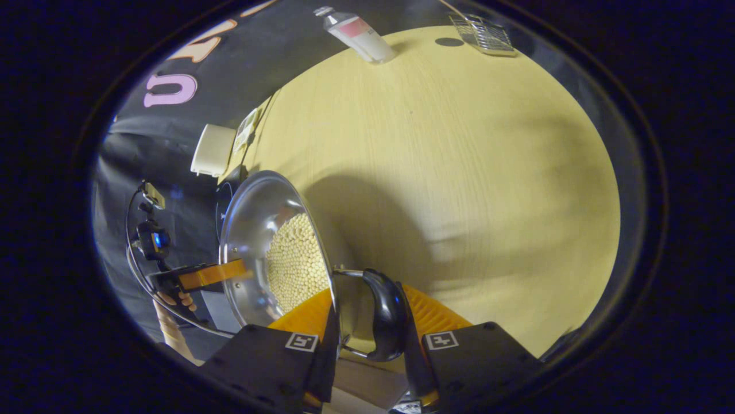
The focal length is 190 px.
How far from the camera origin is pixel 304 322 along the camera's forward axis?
8.4 centimetres

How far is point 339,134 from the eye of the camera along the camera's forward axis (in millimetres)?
261

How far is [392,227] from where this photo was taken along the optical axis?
206 millimetres

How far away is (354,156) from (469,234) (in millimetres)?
182

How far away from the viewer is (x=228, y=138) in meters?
0.562

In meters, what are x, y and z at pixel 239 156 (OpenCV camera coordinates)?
(-0.461, -0.225, 0.518)

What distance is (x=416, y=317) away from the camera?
0.291 feet

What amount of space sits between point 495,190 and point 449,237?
0.072 metres

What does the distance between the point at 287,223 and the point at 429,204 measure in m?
0.193

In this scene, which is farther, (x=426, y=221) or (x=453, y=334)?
(x=426, y=221)

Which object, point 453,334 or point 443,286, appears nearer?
point 453,334

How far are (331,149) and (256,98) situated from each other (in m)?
0.500

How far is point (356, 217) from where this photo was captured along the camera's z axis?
9.15 inches

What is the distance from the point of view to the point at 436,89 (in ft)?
0.599

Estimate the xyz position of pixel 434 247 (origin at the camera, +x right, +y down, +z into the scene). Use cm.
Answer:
(6.9, 4.2, 17.9)

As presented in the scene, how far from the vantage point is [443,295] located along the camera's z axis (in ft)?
0.549

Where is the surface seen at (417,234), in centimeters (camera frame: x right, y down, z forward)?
(5.2, 2.8, 19.0)

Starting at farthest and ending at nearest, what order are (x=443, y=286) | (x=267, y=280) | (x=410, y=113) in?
(x=267, y=280) → (x=410, y=113) → (x=443, y=286)

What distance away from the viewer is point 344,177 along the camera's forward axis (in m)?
0.248

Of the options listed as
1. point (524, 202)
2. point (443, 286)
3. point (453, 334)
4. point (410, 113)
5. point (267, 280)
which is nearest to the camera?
point (453, 334)

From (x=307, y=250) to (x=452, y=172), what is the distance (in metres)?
0.199

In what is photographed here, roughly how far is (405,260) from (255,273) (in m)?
0.258

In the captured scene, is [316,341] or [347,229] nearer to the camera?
[316,341]
